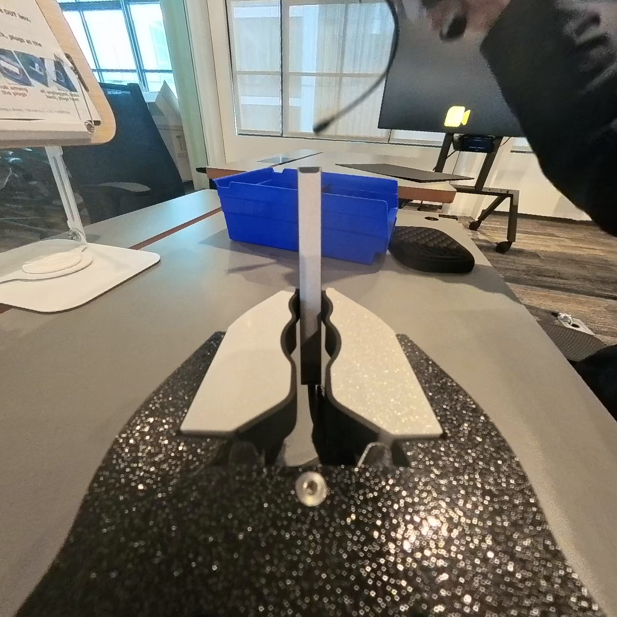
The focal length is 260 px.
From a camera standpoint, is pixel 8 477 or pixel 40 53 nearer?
pixel 8 477

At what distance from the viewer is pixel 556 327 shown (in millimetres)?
445

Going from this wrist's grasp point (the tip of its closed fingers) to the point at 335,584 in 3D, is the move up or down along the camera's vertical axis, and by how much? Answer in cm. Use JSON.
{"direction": "down", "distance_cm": 5.1}

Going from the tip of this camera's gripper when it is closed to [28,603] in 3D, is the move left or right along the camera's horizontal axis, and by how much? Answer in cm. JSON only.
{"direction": "left", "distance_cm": 4.5}

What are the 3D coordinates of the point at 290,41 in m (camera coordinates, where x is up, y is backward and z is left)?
(3.359, -3.254, 0.220)

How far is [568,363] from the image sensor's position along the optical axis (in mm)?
255

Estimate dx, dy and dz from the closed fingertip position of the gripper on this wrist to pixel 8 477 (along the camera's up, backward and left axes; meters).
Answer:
(-0.109, -0.009, 0.178)

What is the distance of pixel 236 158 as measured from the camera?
403.7 centimetres

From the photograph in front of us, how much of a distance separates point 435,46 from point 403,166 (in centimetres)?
167.1

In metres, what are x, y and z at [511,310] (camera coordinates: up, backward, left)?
(-0.003, -0.331, -0.260)

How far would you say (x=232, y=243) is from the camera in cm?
47.5

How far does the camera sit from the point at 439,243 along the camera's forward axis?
462 millimetres

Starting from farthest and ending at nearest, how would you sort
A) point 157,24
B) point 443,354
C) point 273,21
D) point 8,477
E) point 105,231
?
point 157,24 > point 273,21 > point 105,231 > point 443,354 > point 8,477

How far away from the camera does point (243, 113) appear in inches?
149.11

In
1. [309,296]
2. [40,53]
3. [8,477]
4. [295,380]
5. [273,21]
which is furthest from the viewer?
[273,21]

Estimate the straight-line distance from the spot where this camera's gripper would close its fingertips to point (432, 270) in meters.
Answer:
0.335

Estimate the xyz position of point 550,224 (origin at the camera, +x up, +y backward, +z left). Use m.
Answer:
(1.076, -3.326, -3.111)

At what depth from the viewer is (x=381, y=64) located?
317.3 centimetres

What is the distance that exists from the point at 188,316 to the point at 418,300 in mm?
285

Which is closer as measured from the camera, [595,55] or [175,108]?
[595,55]

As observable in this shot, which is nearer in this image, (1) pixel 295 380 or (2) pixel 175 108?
(1) pixel 295 380

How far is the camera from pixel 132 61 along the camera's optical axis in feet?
12.139

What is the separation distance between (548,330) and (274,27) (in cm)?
457.6

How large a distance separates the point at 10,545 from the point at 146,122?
4.907ft

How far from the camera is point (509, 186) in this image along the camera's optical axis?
3.372m

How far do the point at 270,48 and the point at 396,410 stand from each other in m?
4.730

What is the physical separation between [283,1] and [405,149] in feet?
7.326
